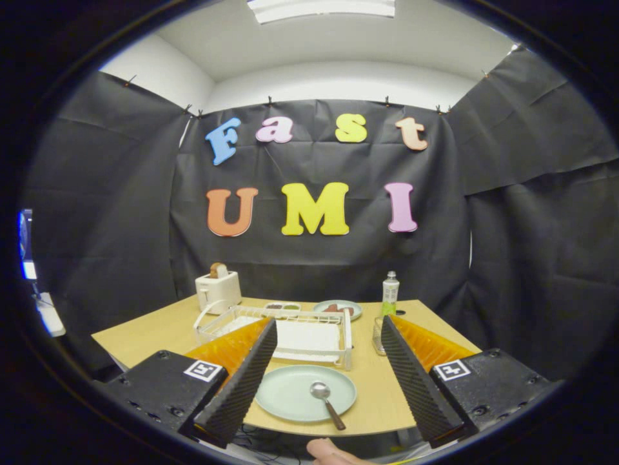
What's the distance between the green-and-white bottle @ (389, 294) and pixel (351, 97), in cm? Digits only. 135.7
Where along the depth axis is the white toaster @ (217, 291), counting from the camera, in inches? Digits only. 27.9
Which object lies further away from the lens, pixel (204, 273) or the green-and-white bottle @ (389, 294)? pixel (204, 273)
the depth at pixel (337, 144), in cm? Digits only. 107.3
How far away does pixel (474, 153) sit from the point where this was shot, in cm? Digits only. 78.1
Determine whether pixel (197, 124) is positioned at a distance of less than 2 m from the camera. yep
